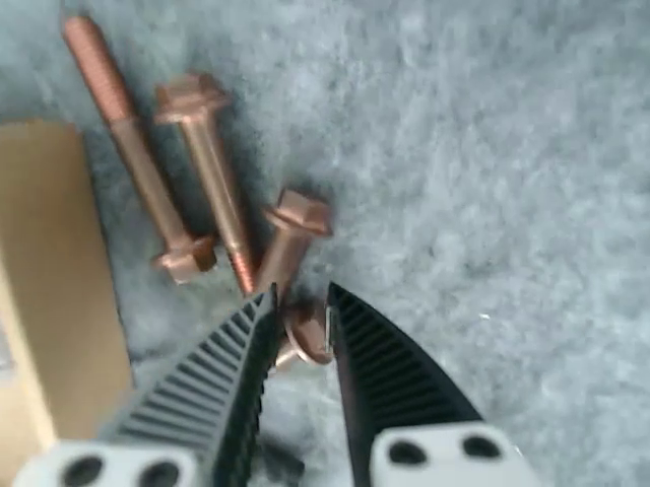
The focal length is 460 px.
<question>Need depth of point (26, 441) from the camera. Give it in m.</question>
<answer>0.190 m</answer>
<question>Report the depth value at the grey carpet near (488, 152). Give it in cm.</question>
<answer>12.3 cm</answer>
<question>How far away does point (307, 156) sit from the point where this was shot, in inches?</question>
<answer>5.1 in</answer>
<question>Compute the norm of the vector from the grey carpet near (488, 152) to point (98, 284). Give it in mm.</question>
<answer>124 mm</answer>
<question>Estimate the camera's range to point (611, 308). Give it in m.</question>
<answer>0.132 m</answer>
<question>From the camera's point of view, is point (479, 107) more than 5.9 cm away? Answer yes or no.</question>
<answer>Yes</answer>
